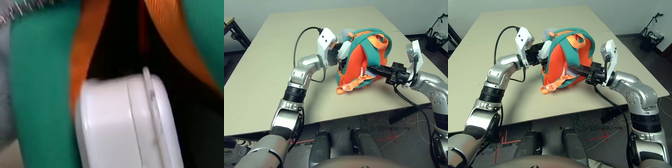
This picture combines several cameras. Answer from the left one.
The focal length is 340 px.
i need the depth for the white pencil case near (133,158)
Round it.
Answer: Depth: 11 cm.
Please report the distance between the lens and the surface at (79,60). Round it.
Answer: Maybe 12 cm.
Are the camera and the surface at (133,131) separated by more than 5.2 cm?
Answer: Yep
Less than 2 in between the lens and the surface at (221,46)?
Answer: Nope
